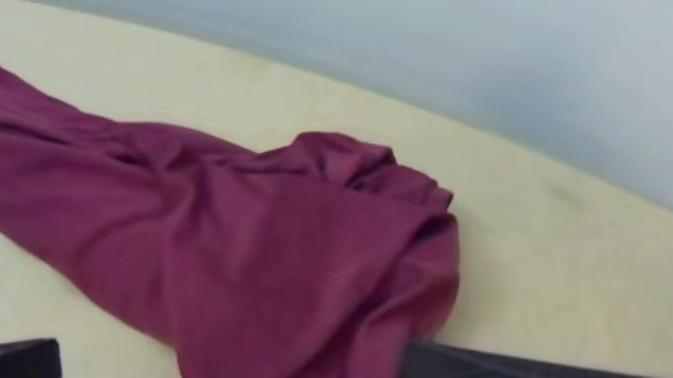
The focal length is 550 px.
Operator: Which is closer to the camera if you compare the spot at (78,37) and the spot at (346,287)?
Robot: The spot at (346,287)
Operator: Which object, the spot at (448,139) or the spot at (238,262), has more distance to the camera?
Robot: The spot at (448,139)
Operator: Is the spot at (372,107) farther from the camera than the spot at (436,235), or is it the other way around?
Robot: The spot at (372,107)
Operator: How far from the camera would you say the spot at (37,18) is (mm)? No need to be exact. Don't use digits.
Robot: Five hundred fifty-four millimetres
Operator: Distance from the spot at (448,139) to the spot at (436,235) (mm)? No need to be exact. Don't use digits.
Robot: One hundred fifty-six millimetres
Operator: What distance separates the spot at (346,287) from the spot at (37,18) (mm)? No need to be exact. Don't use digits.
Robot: Five hundred seven millimetres
